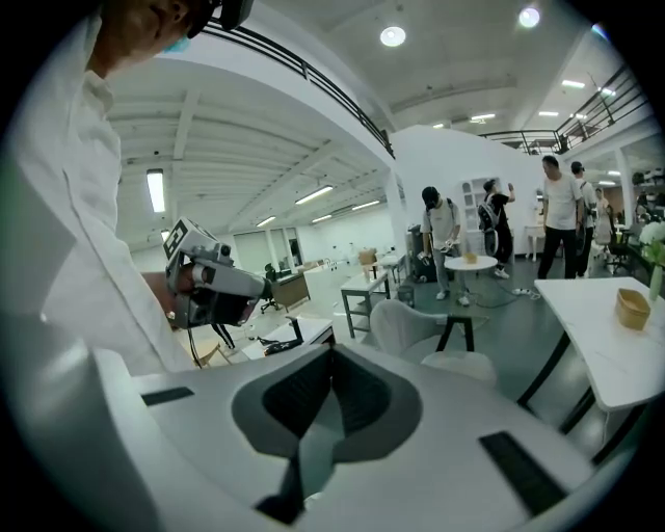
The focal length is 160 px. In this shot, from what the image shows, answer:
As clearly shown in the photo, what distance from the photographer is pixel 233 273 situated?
164 millimetres

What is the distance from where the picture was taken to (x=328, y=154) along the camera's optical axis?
6.818 ft

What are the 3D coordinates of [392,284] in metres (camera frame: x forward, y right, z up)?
(3.065, 1.159, -0.368)

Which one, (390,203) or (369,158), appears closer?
(369,158)

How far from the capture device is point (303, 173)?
253.8cm

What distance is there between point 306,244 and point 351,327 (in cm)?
390.3

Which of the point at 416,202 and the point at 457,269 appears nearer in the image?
the point at 457,269

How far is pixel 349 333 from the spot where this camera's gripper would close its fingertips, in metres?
2.303

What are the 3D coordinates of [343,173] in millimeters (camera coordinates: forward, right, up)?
(3284, 189, 2140)

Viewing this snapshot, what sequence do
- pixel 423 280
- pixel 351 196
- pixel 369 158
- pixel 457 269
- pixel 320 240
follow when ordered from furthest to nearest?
1. pixel 320 240
2. pixel 351 196
3. pixel 423 280
4. pixel 369 158
5. pixel 457 269

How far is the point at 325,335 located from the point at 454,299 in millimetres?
1760

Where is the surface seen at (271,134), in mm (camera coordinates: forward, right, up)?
(1575, -812, 1686)

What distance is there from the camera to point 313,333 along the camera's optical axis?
109.6cm

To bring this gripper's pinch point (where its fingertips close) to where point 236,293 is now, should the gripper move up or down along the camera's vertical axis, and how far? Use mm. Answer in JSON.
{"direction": "up", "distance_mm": 22}

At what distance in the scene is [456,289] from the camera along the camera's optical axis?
1714mm

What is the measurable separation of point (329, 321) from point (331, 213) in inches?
178.47

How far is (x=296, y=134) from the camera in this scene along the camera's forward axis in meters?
1.717

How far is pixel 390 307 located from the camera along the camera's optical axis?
64.2 centimetres

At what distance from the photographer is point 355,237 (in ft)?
17.893

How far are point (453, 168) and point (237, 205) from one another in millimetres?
5311

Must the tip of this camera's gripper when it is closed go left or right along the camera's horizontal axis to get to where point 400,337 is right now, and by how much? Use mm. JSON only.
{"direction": "right", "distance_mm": 303}

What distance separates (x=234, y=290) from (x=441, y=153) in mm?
4568

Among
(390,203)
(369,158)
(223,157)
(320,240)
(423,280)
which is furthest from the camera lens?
(320,240)

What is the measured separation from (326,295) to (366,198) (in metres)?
3.312

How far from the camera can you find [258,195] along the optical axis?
3.366 m

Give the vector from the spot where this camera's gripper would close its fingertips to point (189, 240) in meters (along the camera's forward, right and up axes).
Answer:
(0.055, -0.185, 0.087)

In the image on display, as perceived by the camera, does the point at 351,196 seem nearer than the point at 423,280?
No
